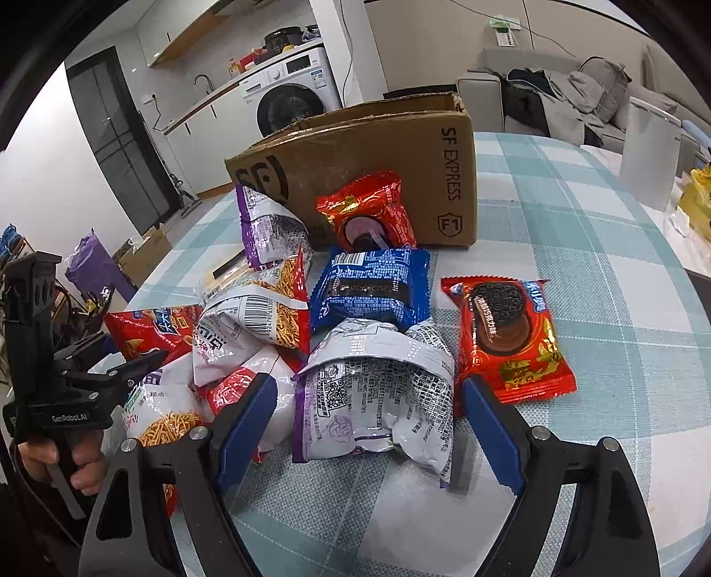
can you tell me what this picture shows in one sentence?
a gripper reaches toward a pile of colorful snack packets on a checkered tablecloth, with a cardboard box behind them and a kitchen area and sofa in the background.
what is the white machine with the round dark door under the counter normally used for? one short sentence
it's used for washing clothes.
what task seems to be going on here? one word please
grasping
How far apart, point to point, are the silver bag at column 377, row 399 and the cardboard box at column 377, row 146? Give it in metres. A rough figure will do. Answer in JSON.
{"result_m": 0.14}
